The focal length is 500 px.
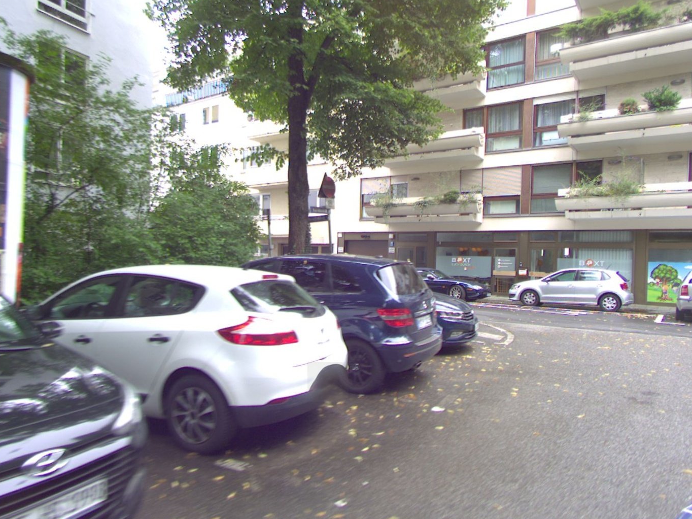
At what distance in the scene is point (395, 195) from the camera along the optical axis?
23.9 meters

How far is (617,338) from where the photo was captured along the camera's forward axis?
34.1ft

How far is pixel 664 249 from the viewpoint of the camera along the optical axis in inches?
788

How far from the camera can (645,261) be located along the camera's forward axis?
20321 mm

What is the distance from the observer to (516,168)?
22.8m

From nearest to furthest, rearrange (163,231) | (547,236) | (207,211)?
(163,231), (207,211), (547,236)

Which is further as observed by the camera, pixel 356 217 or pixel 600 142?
pixel 356 217

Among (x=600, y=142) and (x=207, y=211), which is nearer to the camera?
(x=207, y=211)

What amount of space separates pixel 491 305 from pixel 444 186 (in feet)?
28.2

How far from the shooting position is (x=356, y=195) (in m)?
27.0

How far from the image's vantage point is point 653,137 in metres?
19.7

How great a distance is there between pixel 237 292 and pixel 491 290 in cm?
1769

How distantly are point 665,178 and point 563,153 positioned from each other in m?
3.63

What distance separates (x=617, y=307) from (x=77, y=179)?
55.1 feet

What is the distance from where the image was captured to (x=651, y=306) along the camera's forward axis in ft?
62.0

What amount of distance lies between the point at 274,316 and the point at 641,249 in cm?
2019

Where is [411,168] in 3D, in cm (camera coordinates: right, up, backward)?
(317, 433, -2532)

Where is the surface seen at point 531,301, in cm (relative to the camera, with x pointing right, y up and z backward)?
(662, -145, -1892)

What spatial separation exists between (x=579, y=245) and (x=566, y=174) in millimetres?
2900

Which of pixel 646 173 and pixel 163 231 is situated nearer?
pixel 163 231

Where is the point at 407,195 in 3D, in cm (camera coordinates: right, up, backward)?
(304, 312, -2593)

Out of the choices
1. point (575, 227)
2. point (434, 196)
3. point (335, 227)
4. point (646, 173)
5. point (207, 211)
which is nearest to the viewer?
point (207, 211)

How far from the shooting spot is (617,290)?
17876mm
